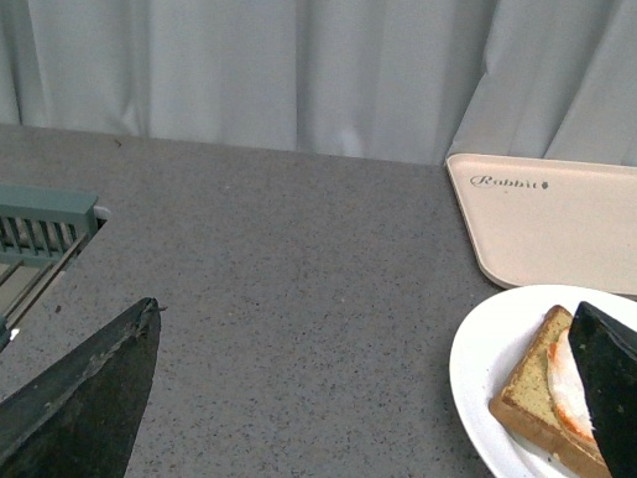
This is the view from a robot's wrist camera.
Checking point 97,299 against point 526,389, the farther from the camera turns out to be point 97,299.
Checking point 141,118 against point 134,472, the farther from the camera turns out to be point 141,118.
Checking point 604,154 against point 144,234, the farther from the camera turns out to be point 604,154.
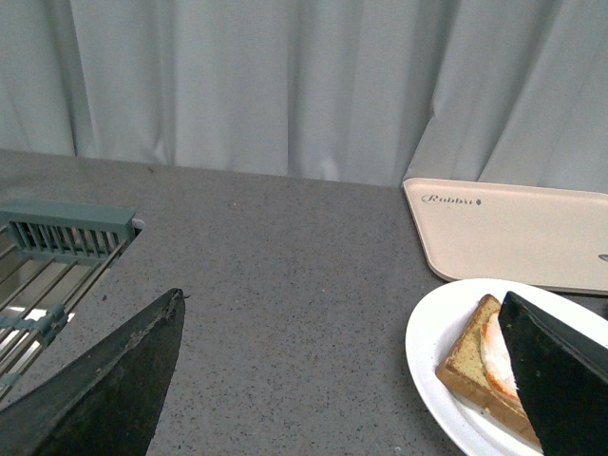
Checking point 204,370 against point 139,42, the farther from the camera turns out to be point 139,42.
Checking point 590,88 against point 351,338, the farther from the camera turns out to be point 590,88.
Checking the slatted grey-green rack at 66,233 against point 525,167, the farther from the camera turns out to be point 525,167.
